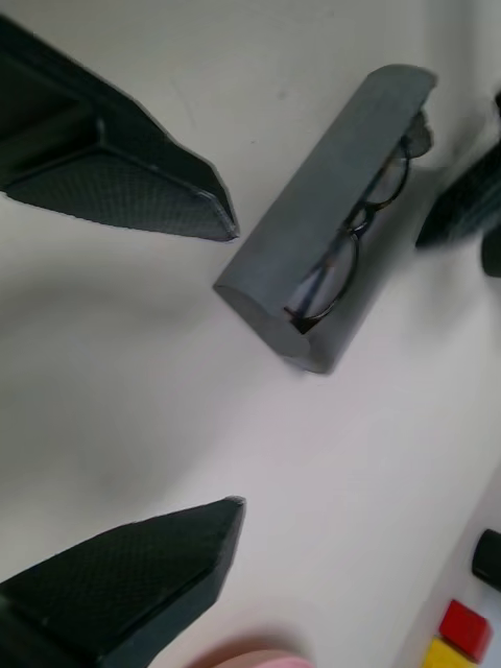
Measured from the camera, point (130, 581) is 2.7 inches away.
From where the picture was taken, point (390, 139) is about 7.8 inches away.
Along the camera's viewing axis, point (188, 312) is 6.7 inches out.
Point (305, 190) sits 7.4 inches from the camera.
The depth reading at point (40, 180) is 2.5 inches.
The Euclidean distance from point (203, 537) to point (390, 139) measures 7.6 inches.
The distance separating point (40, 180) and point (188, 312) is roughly 4.2 inches.
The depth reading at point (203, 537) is 3.3 inches.
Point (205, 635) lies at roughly 7.9 inches from the camera.
